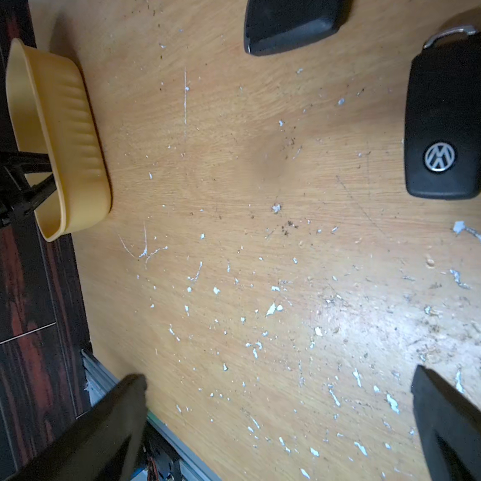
EE vertical move in image to aim at the black car key located at [451, 79]:
up
the black car key located at [451, 79] forward separation from the jaw tips along the approach axis:
73 mm
the black car key located at [451, 79] sideways correction:
right 75 mm
